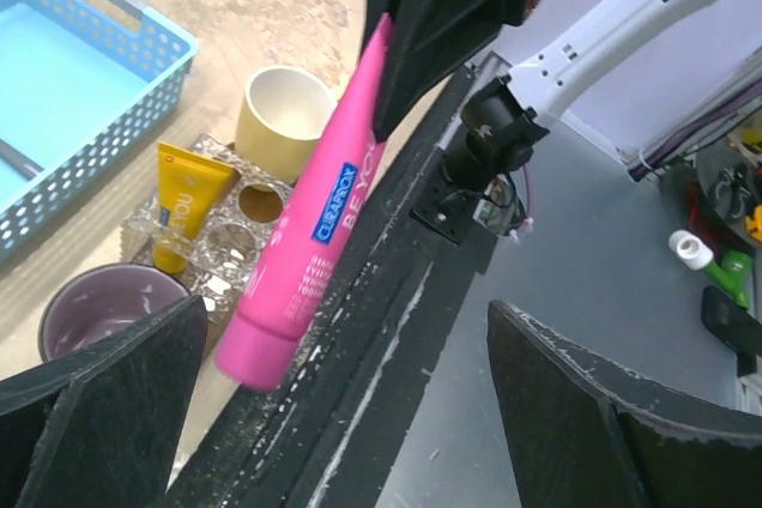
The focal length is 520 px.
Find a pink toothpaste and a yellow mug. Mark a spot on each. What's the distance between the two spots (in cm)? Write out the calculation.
Pink toothpaste: at (291, 274), depth ≈ 19.2 cm
Yellow mug: at (288, 106), depth ≈ 48.4 cm
Difference in the image plane ≈ 13.7 cm
Depth difference = 48.4 − 19.2 = 29.2 cm
Straight-line distance = √(difference in the image plane² + depth difference²) = √(13.7² + 29.2²) = 32.3 cm
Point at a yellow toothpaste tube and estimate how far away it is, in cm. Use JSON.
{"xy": [197, 175], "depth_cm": 32.8}
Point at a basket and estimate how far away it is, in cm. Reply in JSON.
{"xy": [37, 47], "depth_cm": 51.4}
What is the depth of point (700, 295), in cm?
74.1
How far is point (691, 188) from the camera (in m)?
0.803
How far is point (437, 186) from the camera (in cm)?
63.5
